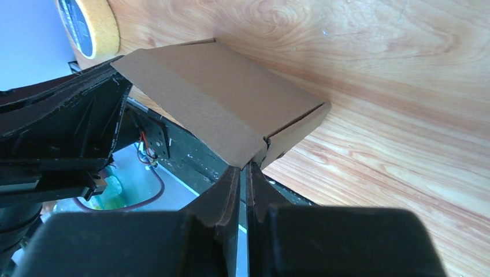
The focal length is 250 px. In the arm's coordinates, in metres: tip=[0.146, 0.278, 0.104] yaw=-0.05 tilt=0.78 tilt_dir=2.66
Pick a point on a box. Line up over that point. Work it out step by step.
Box: at (251, 115)
Going straight down, the gripper lands at: (311, 112)
Gap right in the image ≈ -0.005 m
Gap up in the image ≈ 0.025 m
Image right, in the arm's axes = (cos(yaw), sin(yaw)) = (cos(-0.05), sin(-0.05)) = (0.999, -0.050)
Image up, in the arm's axes = (-sin(yaw), cos(yaw)) = (0.050, 0.999)
Move = gap right × image right + gap up × image up = -0.005 × (0.999, -0.050) + 0.025 × (0.050, 0.999) = (-0.004, 0.025) m
New position = tip + move = (0.146, 0.278) + (-0.004, 0.025) = (0.142, 0.303) m
Length of the move = √((-0.004)² + 0.025²) = 0.025 m
Already lined up (within 0.02 m)? 0.025 ≥ 0.02, so no
